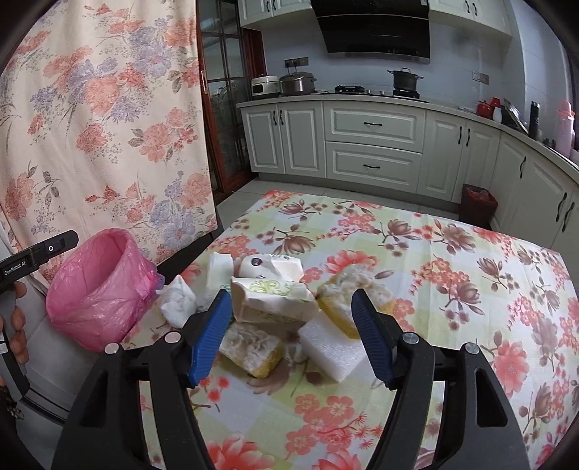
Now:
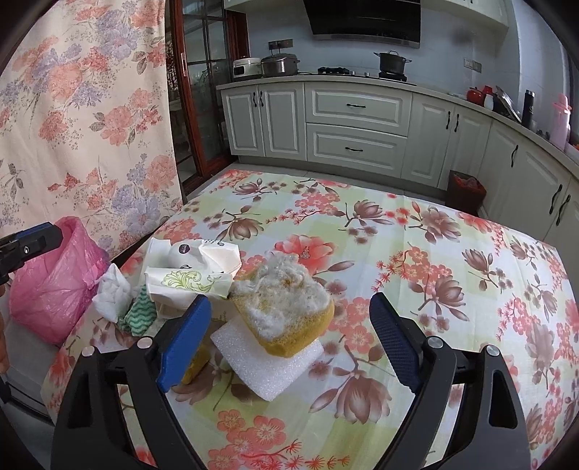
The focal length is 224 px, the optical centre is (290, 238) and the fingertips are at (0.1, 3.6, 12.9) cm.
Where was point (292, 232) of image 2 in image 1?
[340, 248]
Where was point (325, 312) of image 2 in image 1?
[390, 304]
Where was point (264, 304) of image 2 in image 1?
[347, 301]
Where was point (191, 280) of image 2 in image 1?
[273, 287]
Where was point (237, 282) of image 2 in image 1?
[325, 286]
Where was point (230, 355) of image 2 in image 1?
[311, 347]
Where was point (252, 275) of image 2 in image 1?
[334, 281]
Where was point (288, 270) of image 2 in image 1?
[361, 275]
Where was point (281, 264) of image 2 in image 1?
[356, 271]
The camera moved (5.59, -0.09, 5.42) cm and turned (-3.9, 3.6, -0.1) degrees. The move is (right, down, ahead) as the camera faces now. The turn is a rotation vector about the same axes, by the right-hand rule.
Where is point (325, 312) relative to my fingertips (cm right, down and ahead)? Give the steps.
Same point in image 1: (390, 304)
Lens distortion: too large to triangulate
Depth ≈ 13.4 cm
Right of the camera ≈ 2.2 cm
Down from the camera ≈ 4.7 cm
Offset = (right, down, depth) - fingertips = (2.2, 4.7, 13.4) - (0.1, 3.6, 12.9) = (2.1, 1.1, 0.5) cm
Would the fingertips close on that exact spot? maybe
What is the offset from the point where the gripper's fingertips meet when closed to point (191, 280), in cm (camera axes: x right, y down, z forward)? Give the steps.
Same point in image 1: (273, 287)
Lens distortion: too large to triangulate
Depth ≈ 18.6 cm
Right of the camera ≈ -9.0 cm
Down from the camera ≈ 3.8 cm
Offset = (right, down, depth) - fingertips = (-9.0, 3.8, 18.6) - (0.1, 3.6, 12.9) = (-9.1, 0.2, 5.7) cm
Would the fingertips close on that exact spot? no
